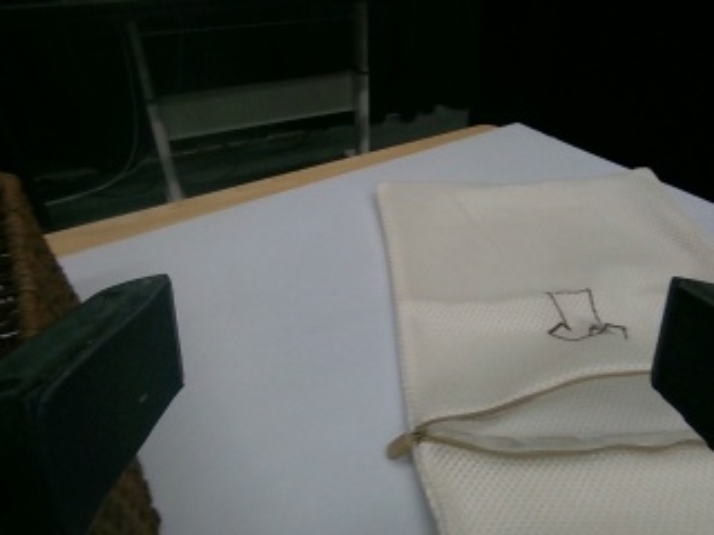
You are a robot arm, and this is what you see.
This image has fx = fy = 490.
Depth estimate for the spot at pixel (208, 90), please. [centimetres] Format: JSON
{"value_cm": 157.9}
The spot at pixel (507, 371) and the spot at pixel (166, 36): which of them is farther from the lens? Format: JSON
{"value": "spot at pixel (166, 36)"}
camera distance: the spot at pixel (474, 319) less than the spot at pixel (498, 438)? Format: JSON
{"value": false}
